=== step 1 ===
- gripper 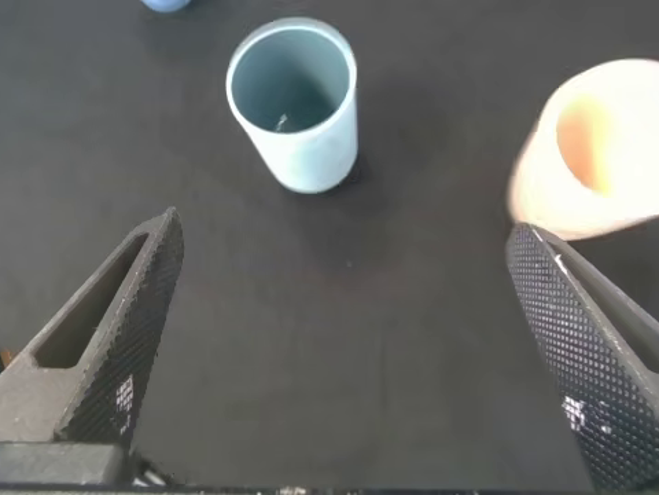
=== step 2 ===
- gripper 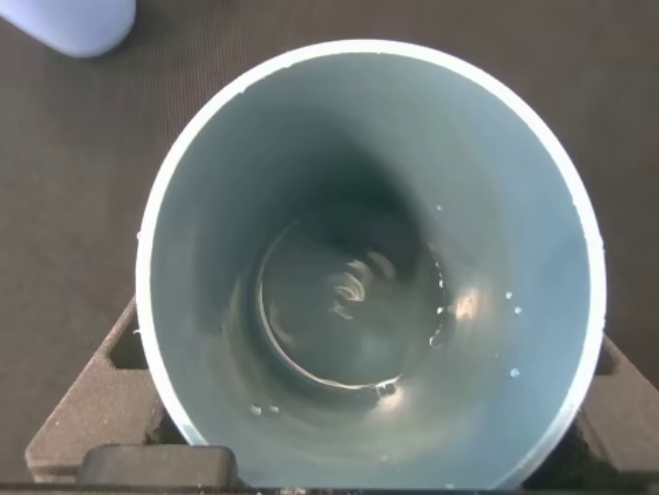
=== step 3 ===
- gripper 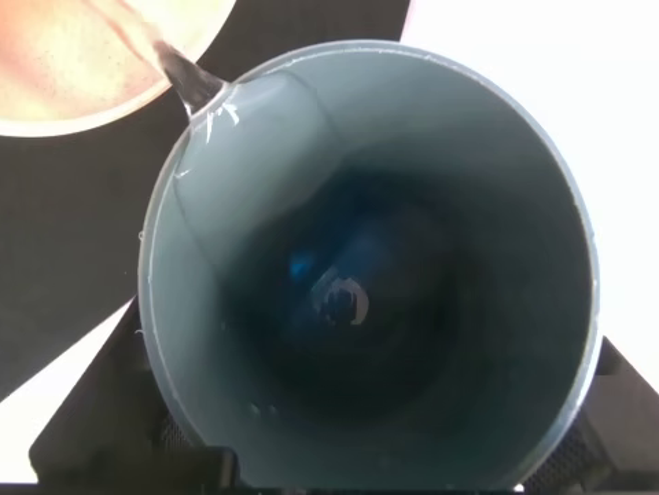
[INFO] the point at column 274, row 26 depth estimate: 29.4 centimeters
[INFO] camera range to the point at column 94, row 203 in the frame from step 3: 26.7 centimeters
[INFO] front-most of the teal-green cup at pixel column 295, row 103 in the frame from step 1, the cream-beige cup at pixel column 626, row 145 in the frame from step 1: The cream-beige cup
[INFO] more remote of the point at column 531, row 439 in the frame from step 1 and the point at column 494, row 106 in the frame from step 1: The point at column 494, row 106 in the frame from step 1
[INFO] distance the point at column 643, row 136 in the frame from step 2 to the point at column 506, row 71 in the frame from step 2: 6.8 centimeters
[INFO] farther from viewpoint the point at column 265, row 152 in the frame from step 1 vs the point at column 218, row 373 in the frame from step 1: The point at column 218, row 373 in the frame from step 1
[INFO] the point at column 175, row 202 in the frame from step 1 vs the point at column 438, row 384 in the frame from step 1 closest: The point at column 438, row 384 in the frame from step 1
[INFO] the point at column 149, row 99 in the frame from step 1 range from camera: 37.0 centimeters
